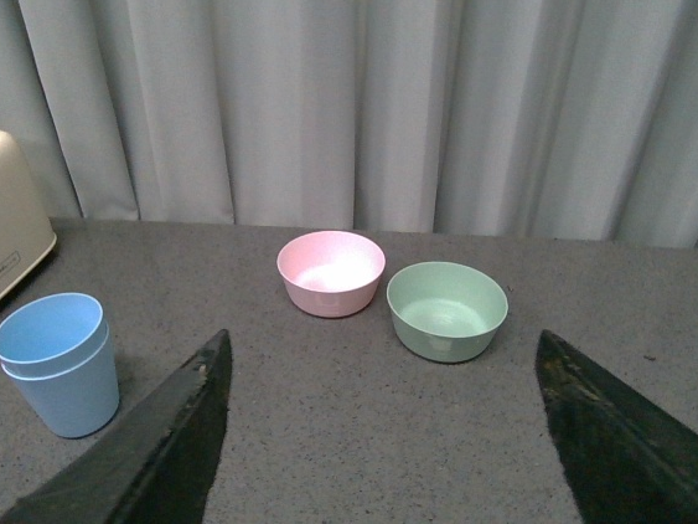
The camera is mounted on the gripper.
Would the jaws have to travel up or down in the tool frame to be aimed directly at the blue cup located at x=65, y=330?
Down
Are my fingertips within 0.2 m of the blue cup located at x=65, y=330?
Nope
